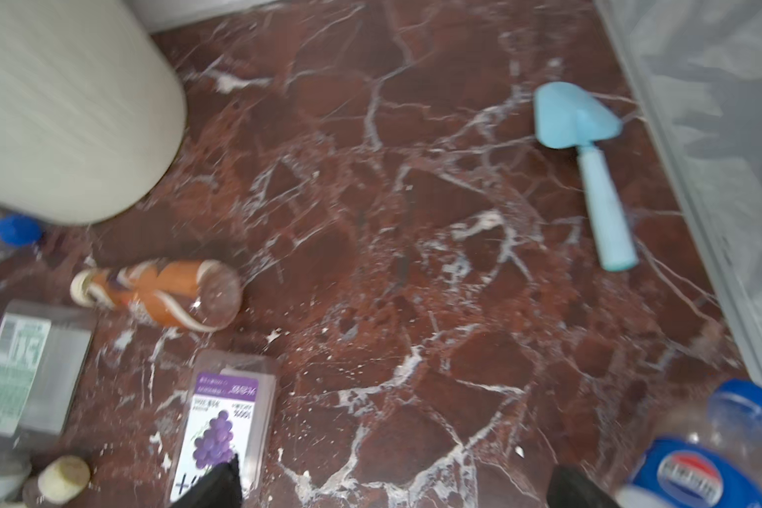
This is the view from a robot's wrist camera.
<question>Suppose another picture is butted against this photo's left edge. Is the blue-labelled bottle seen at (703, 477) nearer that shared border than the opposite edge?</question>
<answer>No</answer>
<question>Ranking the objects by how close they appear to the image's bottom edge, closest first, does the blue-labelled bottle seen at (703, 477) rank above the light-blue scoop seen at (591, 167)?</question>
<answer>Yes</answer>
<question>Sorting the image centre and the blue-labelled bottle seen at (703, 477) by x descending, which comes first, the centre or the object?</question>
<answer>The object</answer>
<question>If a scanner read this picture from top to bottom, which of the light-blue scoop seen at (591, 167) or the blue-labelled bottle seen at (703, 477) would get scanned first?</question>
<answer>The light-blue scoop</answer>
